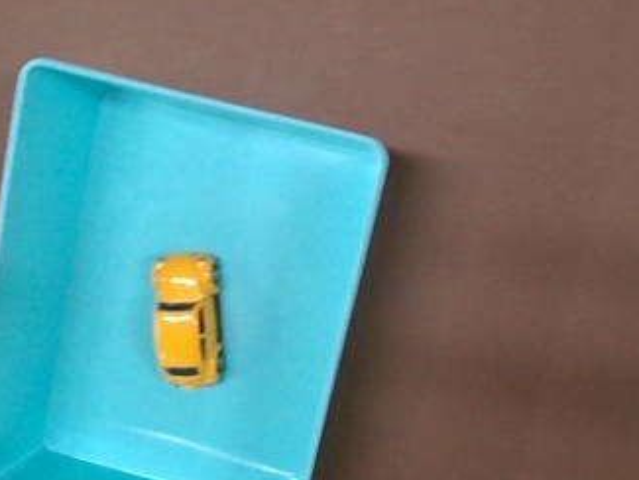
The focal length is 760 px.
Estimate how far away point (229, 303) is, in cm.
59.3
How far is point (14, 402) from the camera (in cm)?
57.0
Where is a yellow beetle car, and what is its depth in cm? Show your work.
Pixel: (187, 319)
Endpoints: (185, 252), (189, 388)
Span in the image = √((189 - 185)² + (388 - 252)²) = 136 px
Actual span ≈ 10.3 cm
Distance = focal length × actual span / span in the image = 760 × 10.3 / 136 = 57.6 cm
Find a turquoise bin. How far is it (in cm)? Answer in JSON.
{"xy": [266, 215], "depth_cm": 58.1}
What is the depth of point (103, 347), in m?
0.61
